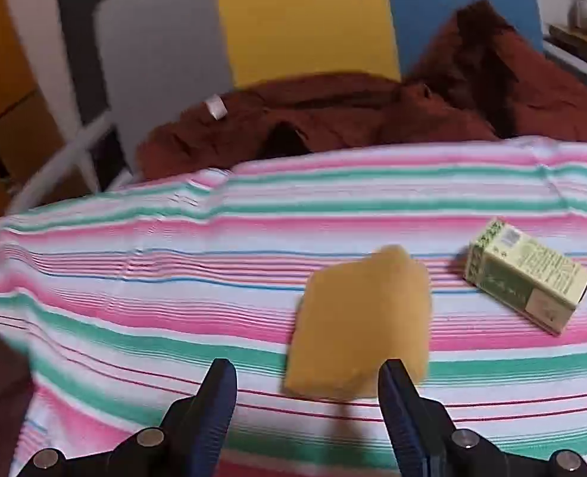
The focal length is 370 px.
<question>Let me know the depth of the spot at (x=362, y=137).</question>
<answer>26.9 inches</answer>
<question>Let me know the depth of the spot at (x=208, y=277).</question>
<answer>9.5 inches</answer>
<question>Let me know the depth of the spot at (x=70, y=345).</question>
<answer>8.6 inches</answer>
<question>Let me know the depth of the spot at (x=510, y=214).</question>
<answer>9.0 inches</answer>
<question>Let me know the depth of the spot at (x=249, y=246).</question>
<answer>10.2 inches</answer>
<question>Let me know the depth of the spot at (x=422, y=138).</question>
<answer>17.1 inches</answer>
